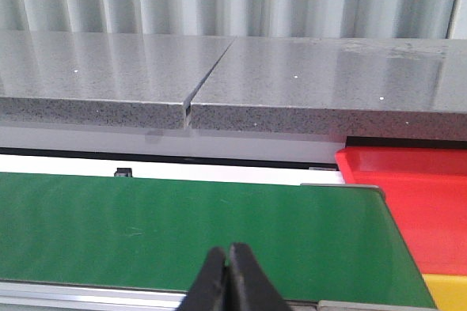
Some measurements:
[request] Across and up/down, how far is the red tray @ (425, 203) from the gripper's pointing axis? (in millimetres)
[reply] right by 241 millimetres; down by 138 millimetres
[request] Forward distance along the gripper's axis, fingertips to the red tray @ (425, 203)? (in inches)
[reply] 13.4 inches
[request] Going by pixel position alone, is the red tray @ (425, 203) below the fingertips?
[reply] no
